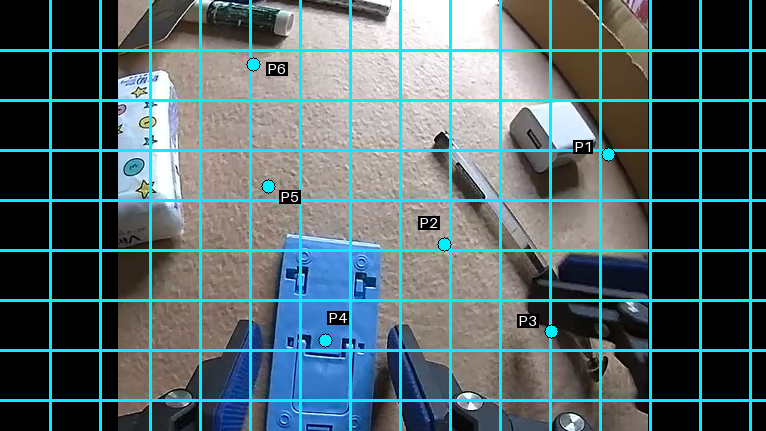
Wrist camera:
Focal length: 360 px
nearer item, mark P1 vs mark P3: mark P3
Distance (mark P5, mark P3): 14.9 centimeters
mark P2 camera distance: 15.8 centimeters
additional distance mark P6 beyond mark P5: 3.0 centimeters
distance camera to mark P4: 11.9 centimeters
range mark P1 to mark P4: 24.5 centimeters
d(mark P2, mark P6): 13.7 centimeters
